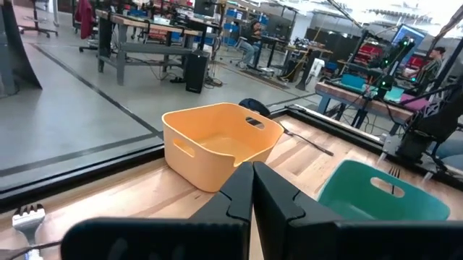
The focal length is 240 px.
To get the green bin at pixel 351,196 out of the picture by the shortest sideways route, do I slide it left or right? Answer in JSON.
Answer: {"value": "right"}
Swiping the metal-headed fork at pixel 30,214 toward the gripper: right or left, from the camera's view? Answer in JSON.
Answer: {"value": "right"}
